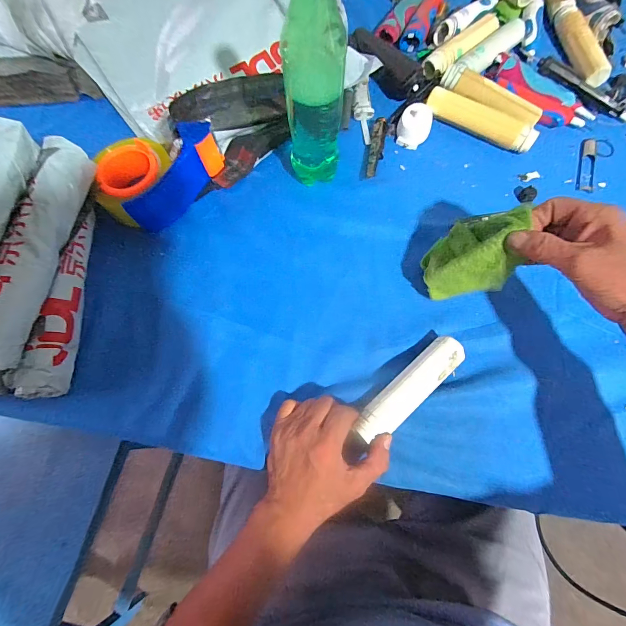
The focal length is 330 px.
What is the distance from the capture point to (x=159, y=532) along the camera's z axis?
0.837 meters

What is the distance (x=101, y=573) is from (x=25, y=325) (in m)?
0.878

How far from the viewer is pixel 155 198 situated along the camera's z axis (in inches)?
15.97

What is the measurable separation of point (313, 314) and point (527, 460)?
0.275m

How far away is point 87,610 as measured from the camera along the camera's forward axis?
808mm

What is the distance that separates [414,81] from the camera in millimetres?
458

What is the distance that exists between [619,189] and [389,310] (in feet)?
1.175

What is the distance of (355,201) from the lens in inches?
17.49

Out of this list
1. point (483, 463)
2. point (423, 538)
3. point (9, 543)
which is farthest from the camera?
point (9, 543)

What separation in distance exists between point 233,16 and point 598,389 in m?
0.703

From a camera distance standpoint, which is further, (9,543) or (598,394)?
(9,543)

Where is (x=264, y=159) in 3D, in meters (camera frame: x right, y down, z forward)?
(-0.068, -0.215, 0.462)

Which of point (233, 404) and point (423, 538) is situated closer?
point (233, 404)

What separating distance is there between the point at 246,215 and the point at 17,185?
0.241 metres

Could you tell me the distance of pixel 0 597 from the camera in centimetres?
49.3

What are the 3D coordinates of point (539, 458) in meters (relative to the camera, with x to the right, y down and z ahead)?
(0.235, 0.151, 0.341)

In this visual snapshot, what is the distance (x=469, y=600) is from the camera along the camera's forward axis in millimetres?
367

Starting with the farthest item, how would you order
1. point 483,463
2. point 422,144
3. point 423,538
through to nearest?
point 422,144 > point 423,538 > point 483,463

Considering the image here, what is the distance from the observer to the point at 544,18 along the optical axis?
52.8 centimetres

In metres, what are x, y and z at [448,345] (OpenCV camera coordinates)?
(0.142, 0.034, 0.345)

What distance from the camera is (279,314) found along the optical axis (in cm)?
40.3

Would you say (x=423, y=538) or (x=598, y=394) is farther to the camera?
(x=423, y=538)

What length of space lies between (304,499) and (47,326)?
31.8cm
